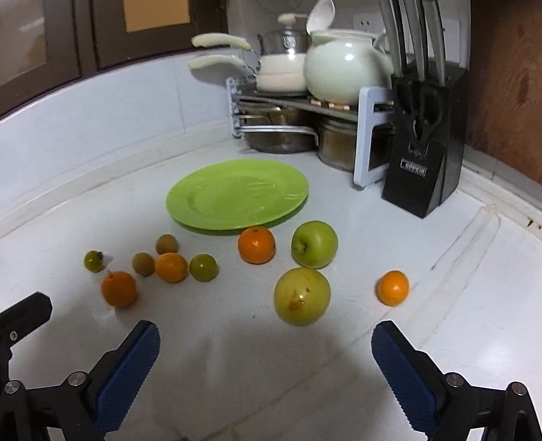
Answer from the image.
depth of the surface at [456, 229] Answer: Depth: 33.3 centimeters.
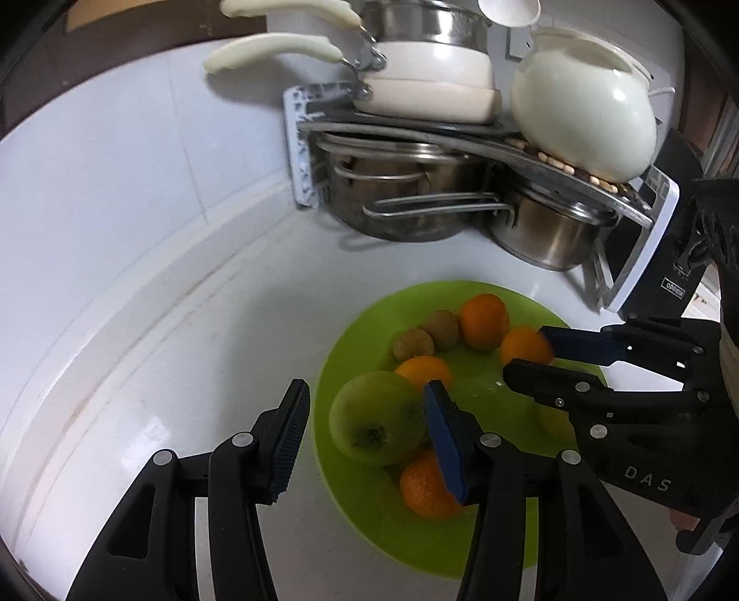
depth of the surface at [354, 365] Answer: Depth: 18.6 centimeters.
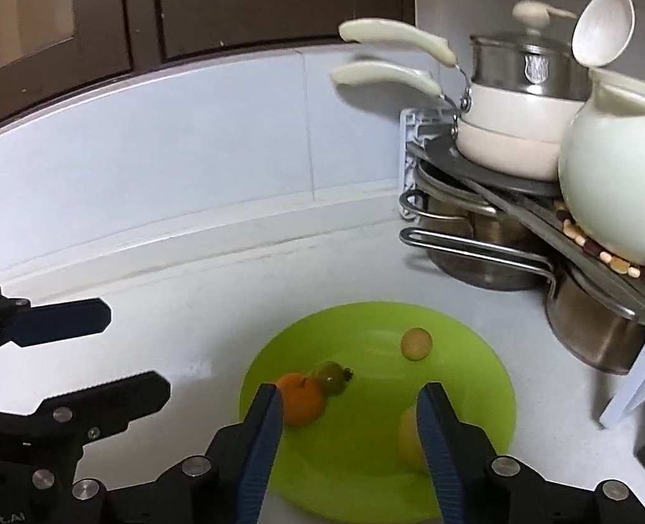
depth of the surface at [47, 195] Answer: Depth: 41.4 centimeters.
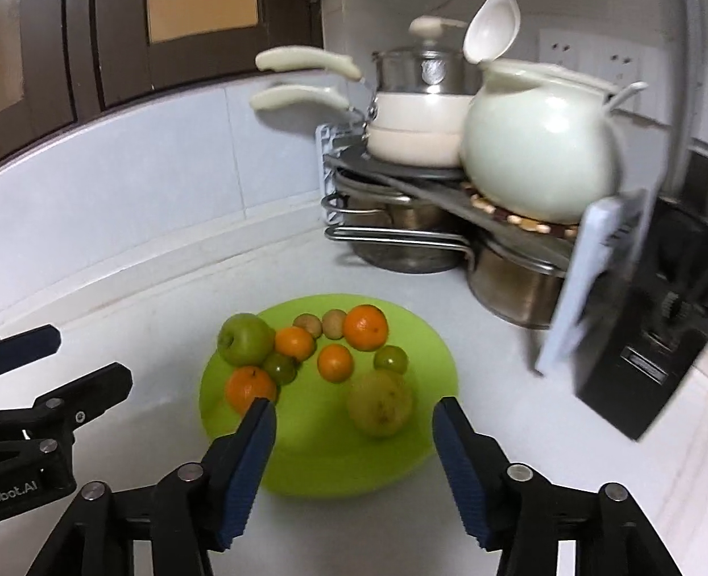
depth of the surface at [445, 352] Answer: Depth: 29.8 centimeters.
